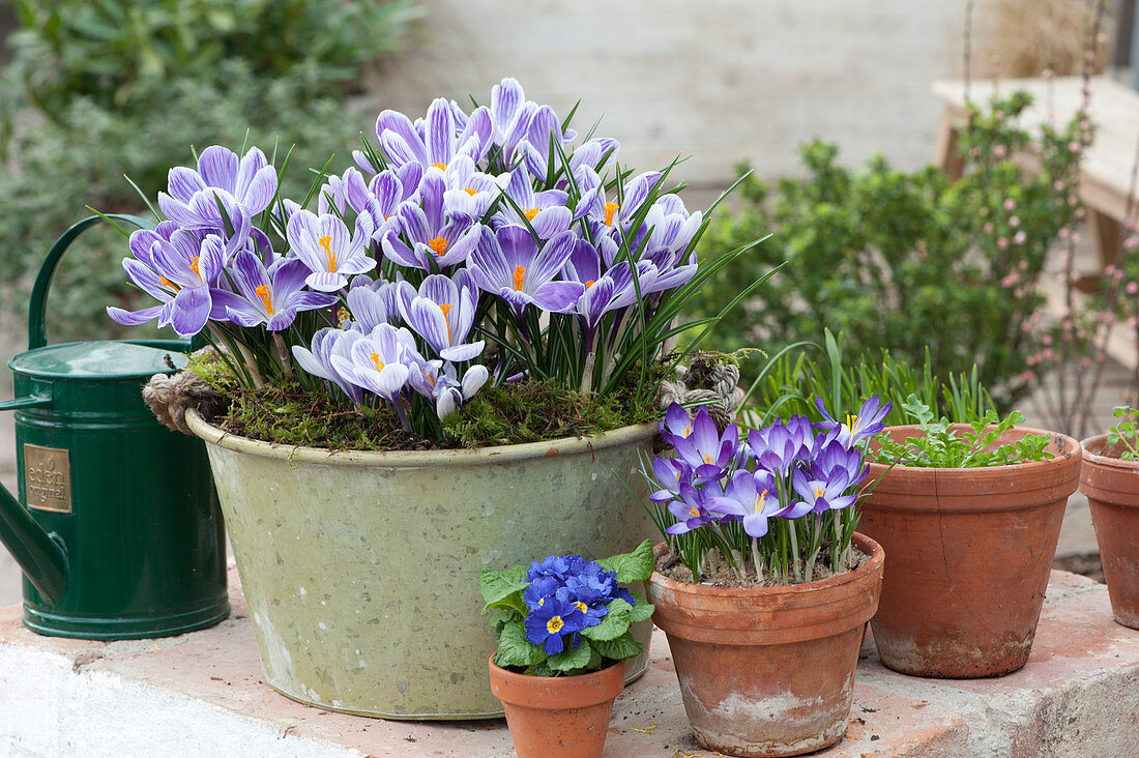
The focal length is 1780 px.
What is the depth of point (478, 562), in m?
1.260
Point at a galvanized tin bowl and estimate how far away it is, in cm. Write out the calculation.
Position in the image: (409, 555)
Edge pixels: (245, 592), (641, 507)
Span in the image = √((641 − 245)² + (592 − 507)²) = 405 px
Real span ≈ 29.1 cm
Distance from the camera = focal length × real span ÷ span in the image = 1780 × 29.1 ÷ 405 = 127.9 cm
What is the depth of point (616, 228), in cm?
125.0
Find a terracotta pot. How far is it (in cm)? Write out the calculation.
Position in the image: (966, 557)
Edge pixels: (918, 674), (1021, 428)
Span in the image = √((1021 − 918)² + (674 − 428)²) = 267 px
Real span ≈ 20.0 cm
Distance from the camera = focal length × real span ÷ span in the image = 1780 × 20.0 ÷ 267 = 133.3 cm
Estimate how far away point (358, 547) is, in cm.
125.8
